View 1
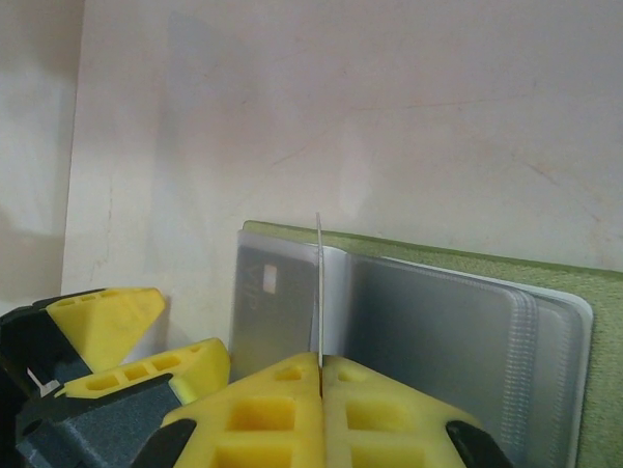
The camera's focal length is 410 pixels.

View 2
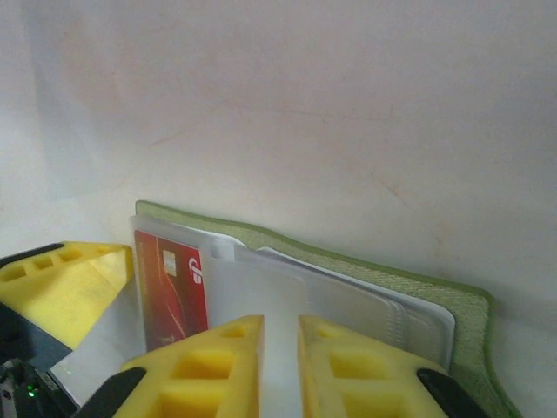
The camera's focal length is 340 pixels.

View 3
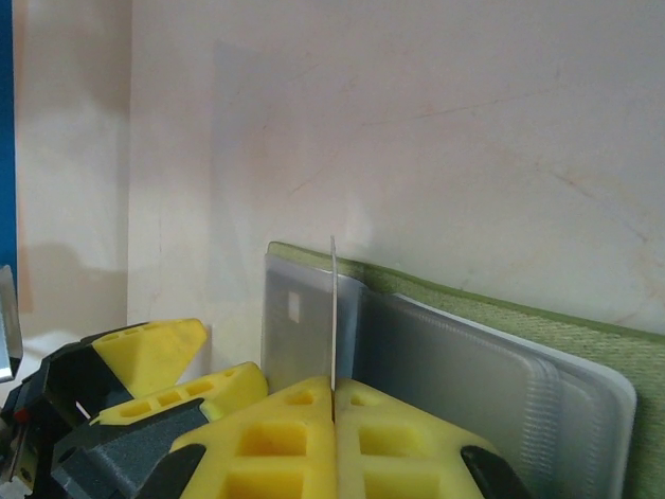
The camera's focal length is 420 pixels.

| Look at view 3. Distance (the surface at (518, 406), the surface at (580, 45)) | 71mm. |
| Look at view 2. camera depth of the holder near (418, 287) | 91mm. |
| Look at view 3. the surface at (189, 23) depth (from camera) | 310mm. |
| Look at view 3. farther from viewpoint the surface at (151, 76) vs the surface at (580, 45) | The surface at (151, 76). |
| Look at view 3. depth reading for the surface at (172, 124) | 351mm. |
